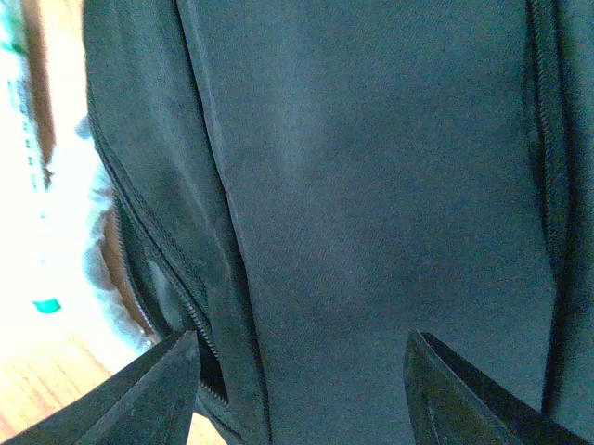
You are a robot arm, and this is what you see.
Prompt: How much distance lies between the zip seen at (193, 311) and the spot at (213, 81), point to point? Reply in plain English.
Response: Taking depth into account, the zip seen at (193, 311) and the spot at (213, 81) are 75 mm apart.

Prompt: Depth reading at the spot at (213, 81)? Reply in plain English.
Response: The camera depth at the spot at (213, 81) is 111 mm.

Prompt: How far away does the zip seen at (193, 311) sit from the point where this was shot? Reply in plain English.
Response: The range from the camera to the zip seen at (193, 311) is 123 mm.

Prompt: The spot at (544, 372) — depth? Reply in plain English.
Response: The estimated depth of the spot at (544, 372) from the camera is 139 mm.

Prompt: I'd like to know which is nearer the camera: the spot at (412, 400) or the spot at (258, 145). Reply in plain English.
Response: Comparing the spot at (412, 400) with the spot at (258, 145), the nearer to the camera is the spot at (412, 400).

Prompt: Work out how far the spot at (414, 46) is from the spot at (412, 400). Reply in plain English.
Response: Going straight from the spot at (414, 46) to the spot at (412, 400) covers 105 mm.

